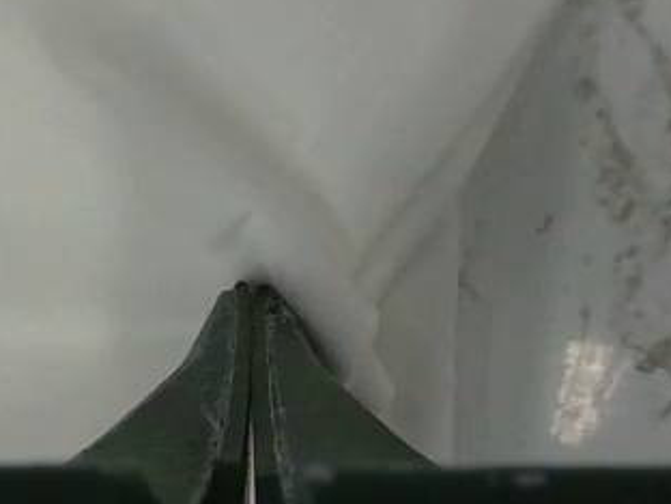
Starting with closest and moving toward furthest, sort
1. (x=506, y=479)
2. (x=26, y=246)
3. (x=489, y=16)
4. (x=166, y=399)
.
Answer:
(x=506, y=479) < (x=166, y=399) < (x=489, y=16) < (x=26, y=246)

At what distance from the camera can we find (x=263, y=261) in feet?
0.495

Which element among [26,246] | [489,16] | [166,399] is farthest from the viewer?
[26,246]

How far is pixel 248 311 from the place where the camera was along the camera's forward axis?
0.134 m

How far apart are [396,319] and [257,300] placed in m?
0.027

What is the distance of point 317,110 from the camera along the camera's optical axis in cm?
14.4

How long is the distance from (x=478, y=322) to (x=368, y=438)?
6.8cm

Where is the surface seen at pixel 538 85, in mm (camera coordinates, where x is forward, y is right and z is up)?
(143, 34, 28)

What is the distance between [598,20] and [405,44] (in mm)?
32

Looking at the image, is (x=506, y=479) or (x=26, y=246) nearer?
(x=506, y=479)

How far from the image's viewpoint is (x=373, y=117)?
14.3 centimetres

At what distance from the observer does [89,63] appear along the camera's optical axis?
5.93 inches

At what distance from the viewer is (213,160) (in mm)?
150

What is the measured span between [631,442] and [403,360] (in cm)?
4.1

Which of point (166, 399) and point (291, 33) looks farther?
point (291, 33)

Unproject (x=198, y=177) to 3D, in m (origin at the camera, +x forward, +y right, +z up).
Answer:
(0.151, -0.025, 0.013)

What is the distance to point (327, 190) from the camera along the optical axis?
0.481 ft

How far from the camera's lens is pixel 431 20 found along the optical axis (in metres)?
0.137

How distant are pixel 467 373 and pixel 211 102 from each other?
0.216 ft

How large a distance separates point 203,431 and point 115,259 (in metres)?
0.077

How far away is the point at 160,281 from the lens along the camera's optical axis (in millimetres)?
156

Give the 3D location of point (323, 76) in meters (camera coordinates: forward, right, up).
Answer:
(0.143, -0.002, 0.030)

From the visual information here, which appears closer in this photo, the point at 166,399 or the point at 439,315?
the point at 166,399
